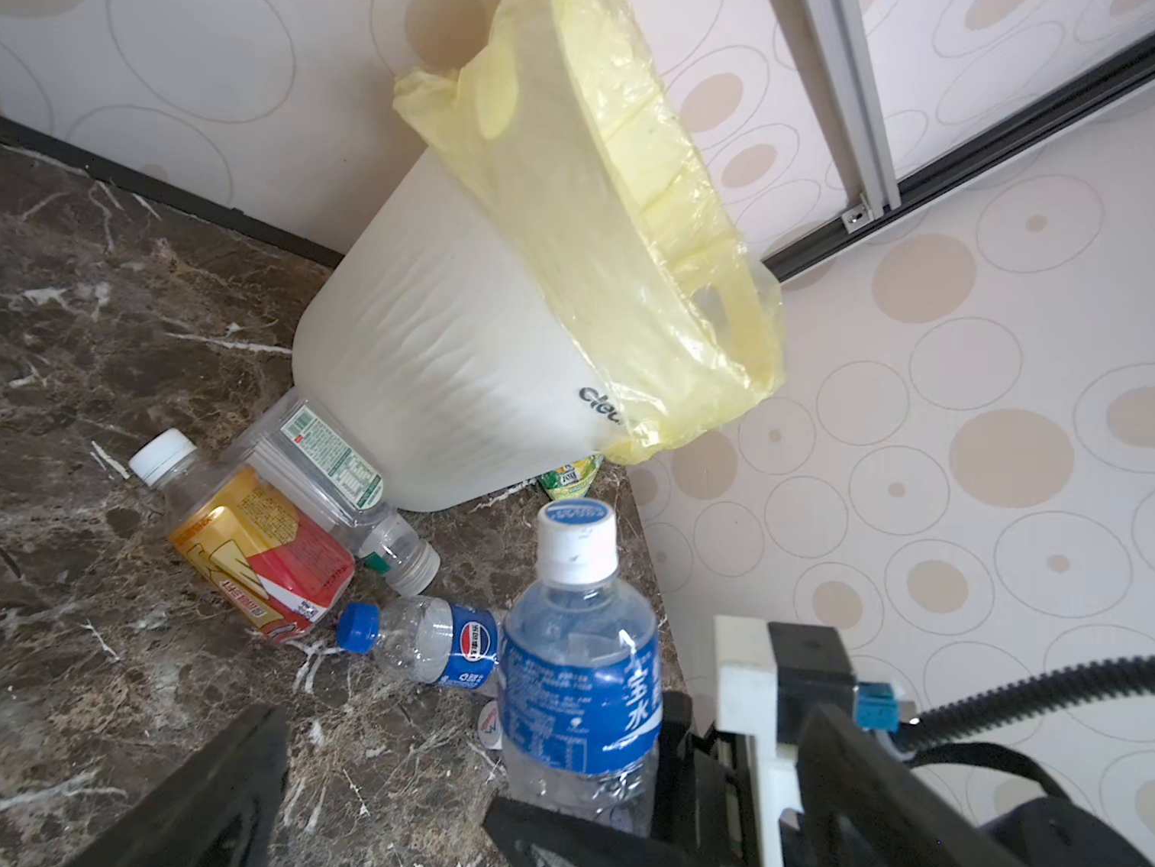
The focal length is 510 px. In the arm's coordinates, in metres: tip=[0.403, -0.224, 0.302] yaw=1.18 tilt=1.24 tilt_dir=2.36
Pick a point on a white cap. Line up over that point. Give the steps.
White cap: at (575, 529)
Where the gripper would land: (99, 793)
Offset right in the image ≈ 0.055 m
Offset up in the image ≈ 0.068 m
Image right, in the arm's axes = (cos(yaw), sin(yaw)) = (cos(1.18), sin(1.18)) = (0.381, 0.925)
Image up, in the arm's axes = (-sin(yaw), cos(yaw)) = (-0.925, 0.381)
Move = offset right · image right + offset up · image up = 0.055 · (0.381, 0.925) + 0.068 · (-0.925, 0.381) = (-0.042, 0.077) m
New position = tip + move = (0.403, -0.224) + (-0.042, 0.077) = (0.361, -0.147) m
Length of the move = √((-0.042)² + 0.077²) = 0.088 m
Lined up to begin with (within 0.02 m)? 0.088 ≥ 0.02, so no
